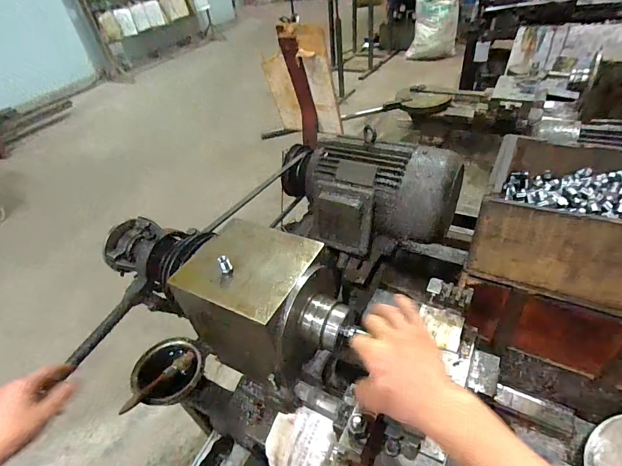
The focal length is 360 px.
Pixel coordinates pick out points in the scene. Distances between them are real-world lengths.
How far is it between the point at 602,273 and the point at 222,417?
669 mm

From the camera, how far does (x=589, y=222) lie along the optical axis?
0.461 metres

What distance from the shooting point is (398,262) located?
1488mm

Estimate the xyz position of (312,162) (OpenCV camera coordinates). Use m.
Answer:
(0.004, -0.154, 0.783)

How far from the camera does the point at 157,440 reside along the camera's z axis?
1.291 m

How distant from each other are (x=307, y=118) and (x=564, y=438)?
2.926 feet

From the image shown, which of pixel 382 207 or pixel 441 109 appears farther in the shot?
pixel 441 109

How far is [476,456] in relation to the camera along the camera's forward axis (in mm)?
276

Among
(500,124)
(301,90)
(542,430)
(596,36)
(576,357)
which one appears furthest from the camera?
(596,36)

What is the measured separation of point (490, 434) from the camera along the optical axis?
282 mm

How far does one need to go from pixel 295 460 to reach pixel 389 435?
25.6 centimetres

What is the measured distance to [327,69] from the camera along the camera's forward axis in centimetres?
87.8

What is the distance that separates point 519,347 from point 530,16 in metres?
2.464

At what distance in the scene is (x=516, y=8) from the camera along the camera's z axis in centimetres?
229.7

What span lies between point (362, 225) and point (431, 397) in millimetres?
408

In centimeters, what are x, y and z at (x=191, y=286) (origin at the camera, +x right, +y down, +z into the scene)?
(-16.5, 7.5, 49.0)

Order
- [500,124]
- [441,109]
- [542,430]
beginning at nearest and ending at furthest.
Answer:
[542,430] → [500,124] → [441,109]

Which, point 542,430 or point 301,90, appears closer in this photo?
point 542,430

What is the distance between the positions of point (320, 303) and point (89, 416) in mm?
1374

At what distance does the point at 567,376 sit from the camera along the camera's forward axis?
620mm

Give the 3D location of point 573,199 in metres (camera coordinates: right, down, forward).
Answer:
(0.397, -0.050, 0.536)

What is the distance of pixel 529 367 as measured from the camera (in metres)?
0.637

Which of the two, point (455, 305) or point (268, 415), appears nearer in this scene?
point (455, 305)
